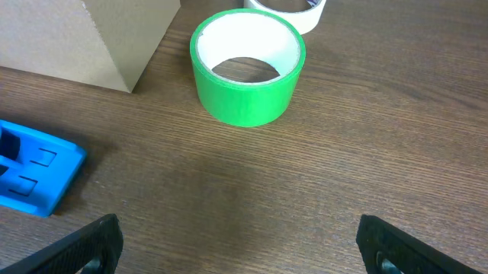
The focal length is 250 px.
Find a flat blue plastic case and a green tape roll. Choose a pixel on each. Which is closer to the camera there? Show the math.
Flat blue plastic case: pixel (30, 175), depth ≈ 17.6 cm
Green tape roll: pixel (247, 68), depth ≈ 24.6 cm
Compare the depths: 17.6 < 24.6
Closer: flat blue plastic case
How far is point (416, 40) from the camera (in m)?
0.277
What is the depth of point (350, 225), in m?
0.179
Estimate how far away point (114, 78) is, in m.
0.214
